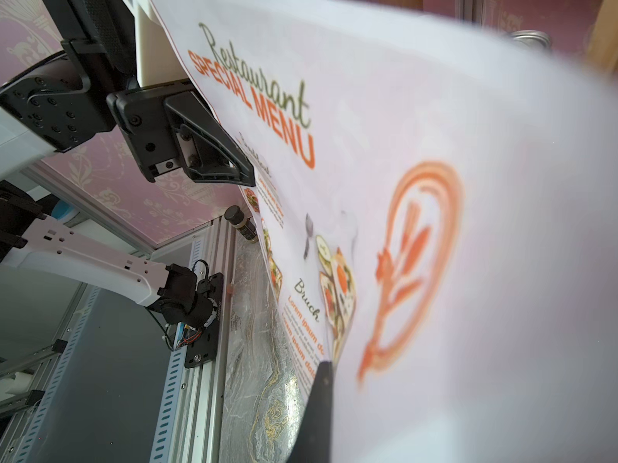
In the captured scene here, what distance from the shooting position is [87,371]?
0.69 metres

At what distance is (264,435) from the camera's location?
0.43 metres

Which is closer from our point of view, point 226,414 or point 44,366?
point 226,414

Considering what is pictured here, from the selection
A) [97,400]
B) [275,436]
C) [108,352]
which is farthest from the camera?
[108,352]

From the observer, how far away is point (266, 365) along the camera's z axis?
501mm

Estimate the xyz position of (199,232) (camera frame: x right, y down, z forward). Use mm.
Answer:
(-334, 1, 837)

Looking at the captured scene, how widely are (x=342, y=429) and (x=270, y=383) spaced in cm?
46.8

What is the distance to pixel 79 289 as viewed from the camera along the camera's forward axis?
92.1cm

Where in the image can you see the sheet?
[399,160]

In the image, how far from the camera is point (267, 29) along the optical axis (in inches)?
2.63

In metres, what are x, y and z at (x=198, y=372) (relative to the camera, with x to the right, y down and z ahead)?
(-0.223, 0.269, 0.554)

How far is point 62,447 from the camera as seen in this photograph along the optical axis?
594 millimetres

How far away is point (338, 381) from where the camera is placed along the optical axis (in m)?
0.08

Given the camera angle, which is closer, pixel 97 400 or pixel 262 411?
pixel 262 411

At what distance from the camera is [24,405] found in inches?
27.23

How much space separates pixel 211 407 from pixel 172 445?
86 mm

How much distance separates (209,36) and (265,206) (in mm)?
90

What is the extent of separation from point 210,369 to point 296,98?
0.59 metres
